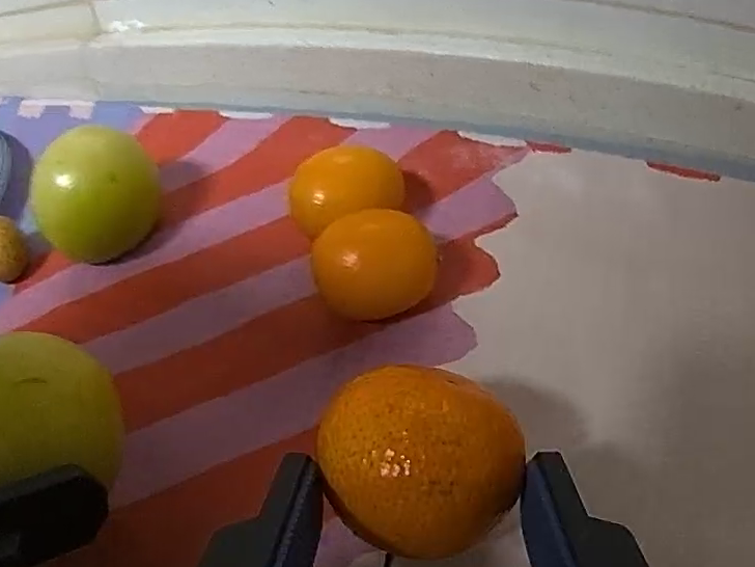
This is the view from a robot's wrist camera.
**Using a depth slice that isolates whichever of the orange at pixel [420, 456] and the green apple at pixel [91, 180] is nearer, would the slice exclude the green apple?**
yes

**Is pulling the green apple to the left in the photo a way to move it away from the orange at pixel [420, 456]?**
yes

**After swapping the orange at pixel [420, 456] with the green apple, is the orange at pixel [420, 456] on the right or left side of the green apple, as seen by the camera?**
left

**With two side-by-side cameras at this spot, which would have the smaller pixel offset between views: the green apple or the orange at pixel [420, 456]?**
the green apple

